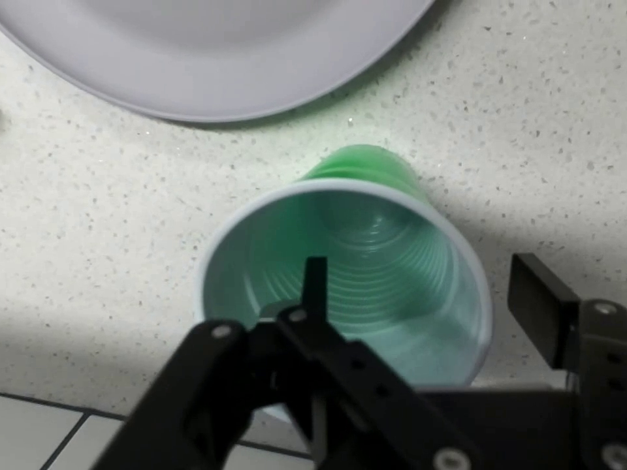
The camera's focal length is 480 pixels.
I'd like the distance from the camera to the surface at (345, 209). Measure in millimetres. 250 millimetres
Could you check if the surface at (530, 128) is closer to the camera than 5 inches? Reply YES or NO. NO
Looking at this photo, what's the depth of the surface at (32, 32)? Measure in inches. 9.3 inches
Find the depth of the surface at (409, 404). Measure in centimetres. 8.0 centimetres
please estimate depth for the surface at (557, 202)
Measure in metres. 0.238 metres
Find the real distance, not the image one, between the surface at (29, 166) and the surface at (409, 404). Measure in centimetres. 27.6 centimetres
